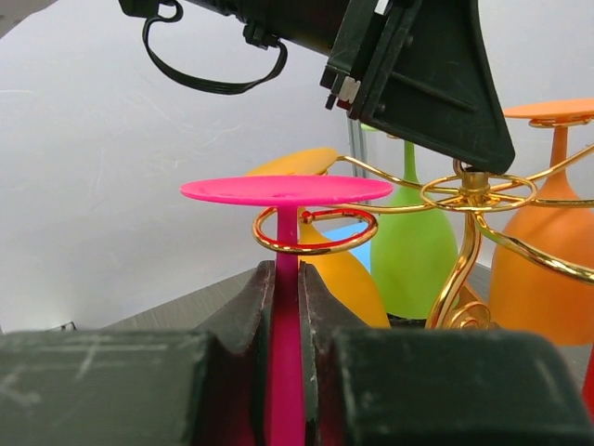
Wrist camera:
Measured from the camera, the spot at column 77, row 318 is 73.3 cm away.
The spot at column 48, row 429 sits 2.9 cm from the camera.
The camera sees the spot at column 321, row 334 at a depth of 7.6 cm.
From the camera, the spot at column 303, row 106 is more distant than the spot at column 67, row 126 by 18.8 cm.
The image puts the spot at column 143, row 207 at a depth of 72.9 cm.
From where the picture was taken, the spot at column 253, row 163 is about 80.7 cm away.
